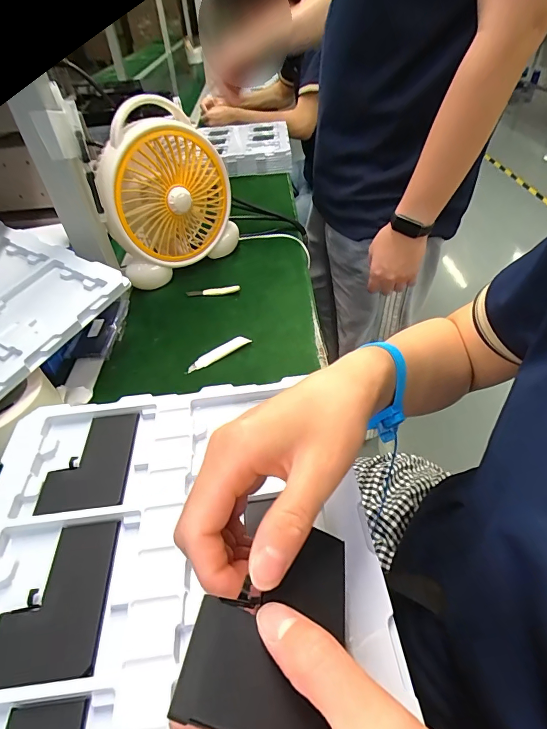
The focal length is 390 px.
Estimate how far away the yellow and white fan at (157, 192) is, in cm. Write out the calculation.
Edge pixels: (128, 99), (192, 264)
Actual size ≈ 28.7 cm
Apparent size = √((192 - 128)² + (264 - 99)²) = 177 px
Depth = focal length × actual size / apparent size = 390 × 28.7 / 177 = 63.2 cm
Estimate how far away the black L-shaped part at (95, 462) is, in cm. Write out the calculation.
Edge pixels: (33, 514), (138, 414)
Actual size ≈ 11.9 cm
Apparent size = √((138 - 33)² + (514 - 414)²) = 145 px
Depth = focal length × actual size / apparent size = 390 × 11.9 / 145 = 32.0 cm
